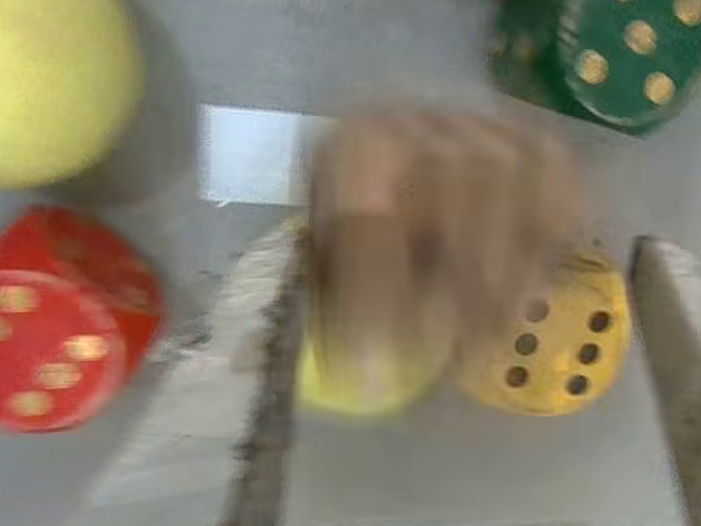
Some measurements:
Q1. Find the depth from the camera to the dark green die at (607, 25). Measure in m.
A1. about 0.189 m

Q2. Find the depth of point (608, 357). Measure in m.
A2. about 0.212 m

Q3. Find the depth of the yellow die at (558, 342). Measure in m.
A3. about 0.208 m

